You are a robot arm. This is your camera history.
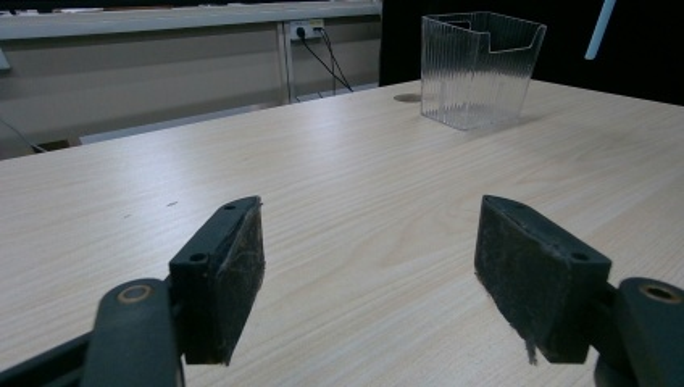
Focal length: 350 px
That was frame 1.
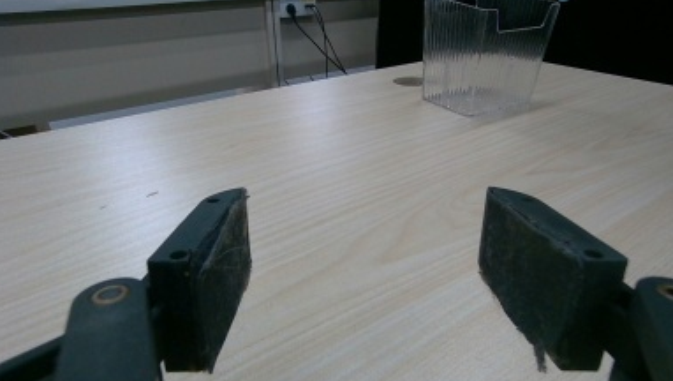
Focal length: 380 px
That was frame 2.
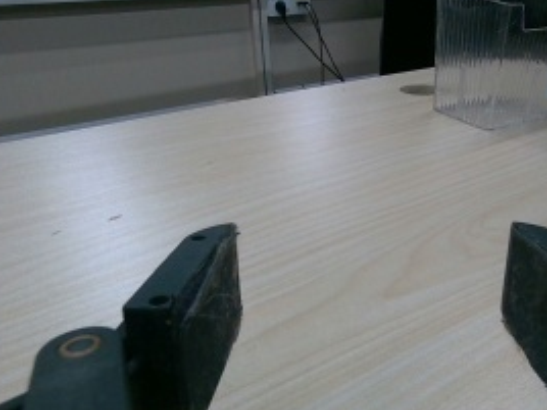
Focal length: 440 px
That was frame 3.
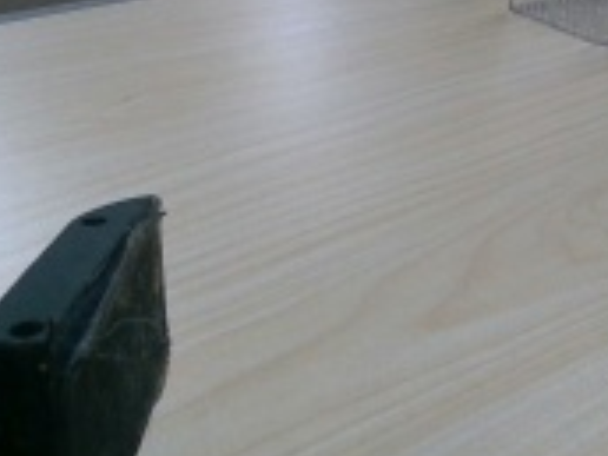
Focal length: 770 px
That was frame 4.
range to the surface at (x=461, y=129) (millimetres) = 315
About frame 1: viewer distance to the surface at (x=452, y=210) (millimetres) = 261
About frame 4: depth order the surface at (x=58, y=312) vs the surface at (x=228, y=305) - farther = surface at (x=228, y=305)
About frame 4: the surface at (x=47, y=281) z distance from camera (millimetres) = 77
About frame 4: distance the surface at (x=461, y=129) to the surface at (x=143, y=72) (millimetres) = 161
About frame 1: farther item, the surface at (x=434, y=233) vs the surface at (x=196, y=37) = surface at (x=196, y=37)
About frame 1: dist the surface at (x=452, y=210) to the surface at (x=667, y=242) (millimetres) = 134
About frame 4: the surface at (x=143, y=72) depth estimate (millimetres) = 377
